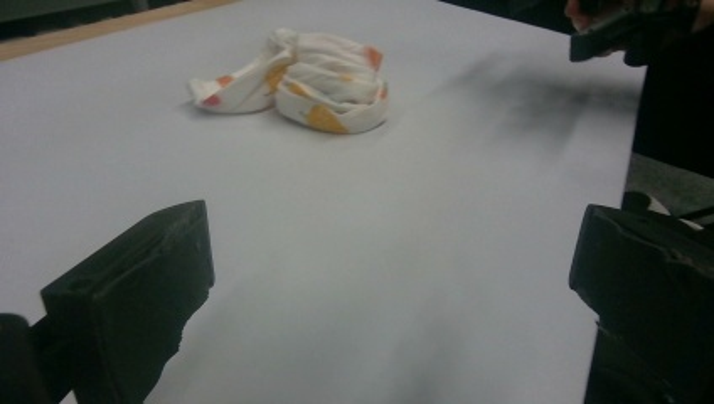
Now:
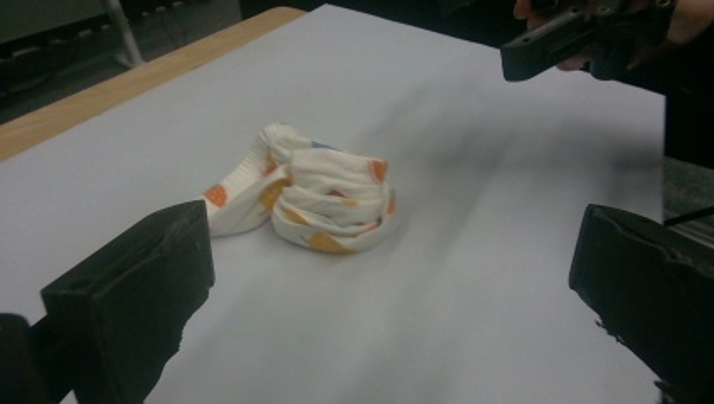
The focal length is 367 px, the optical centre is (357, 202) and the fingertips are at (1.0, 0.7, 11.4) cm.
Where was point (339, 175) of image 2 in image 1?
[338, 54]
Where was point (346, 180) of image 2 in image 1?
[343, 59]
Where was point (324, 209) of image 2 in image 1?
[322, 84]
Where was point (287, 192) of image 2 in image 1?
[290, 69]
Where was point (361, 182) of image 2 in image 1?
[357, 62]
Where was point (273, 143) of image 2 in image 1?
[281, 42]
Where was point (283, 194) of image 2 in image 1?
[287, 72]
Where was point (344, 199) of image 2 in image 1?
[341, 74]
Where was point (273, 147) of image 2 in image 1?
[281, 45]
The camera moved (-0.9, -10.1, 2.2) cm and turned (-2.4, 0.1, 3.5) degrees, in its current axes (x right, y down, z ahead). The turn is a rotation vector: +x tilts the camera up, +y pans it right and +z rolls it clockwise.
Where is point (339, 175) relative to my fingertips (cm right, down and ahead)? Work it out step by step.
Same point in image 1: (338, 54)
Lens distortion: small
With the camera's turn undone = (338, 54) rotated by (2.4, -0.1, -3.5) degrees = (327, 37)
Shift in y = 37 − 175 = -138 px
Pixels from centre = 37 − 202 = -165 px
Depth = (focal length × move down − pixels from centre × move ahead) ÷ shift = (367 × (-10.1) − (-165) × 2.2) ÷ (-138) = (-3706.7 − (-363)) ÷ (-138) = -3343.7 ÷ (-138) = 24.2 cm
Right of the camera = (x − centre x) × depth ÷ focal length = (339 − 357) × 24.2 ÷ 367 = -1.2 cm
Down from the camera = (y − centre y) × depth ÷ focal length = (175 − 202) × 24.2 ÷ 367 = -1.8 cm
Offset = (right, down, depth) − fingertips = (-1.2, -1.8, 24.2) − (1.0, 0.7, 11.4) = (-2.2, -2.5, 12.8) cm
Between the fingers? no
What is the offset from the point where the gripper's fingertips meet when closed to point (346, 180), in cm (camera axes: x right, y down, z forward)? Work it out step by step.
Same point in image 1: (343, 59)
Lens distortion: small
With the camera's turn undone = (343, 59) rotated by (2.4, -0.1, -3.5) degrees = (333, 42)
Shift in y = 42 − 180 = -138 px
Pixels from centre = 42 − 202 = -160 px
Depth = (focal length × move down − pixels from centre × move ahead) ÷ shift = (367 × (-10.1) − (-160) × 2.2) ÷ (-138) = (-3706.7 − (-352)) ÷ (-138) = -3354.7 ÷ (-138) = 24.3 cm
Right of the camera = (x − centre x) × depth ÷ focal length = (346 − 357) × 24.3 ÷ 367 = -0.7 cm
Down from the camera = (y − centre y) × depth ÷ focal length = (180 − 202) × 24.3 ÷ 367 = -1.5 cm
Offset = (right, down, depth) − fingertips = (-0.7, -1.5, 24.3) − (1.0, 0.7, 11.4) = (-1.7, -2.2, 12.9) cm
Between the fingers? no
